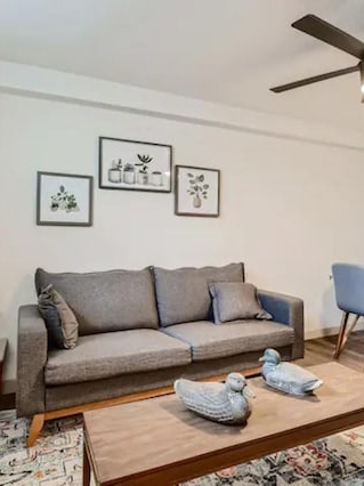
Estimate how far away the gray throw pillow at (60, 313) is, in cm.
232.4
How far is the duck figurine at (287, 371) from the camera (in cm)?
176.0
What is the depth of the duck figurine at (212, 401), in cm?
145.5
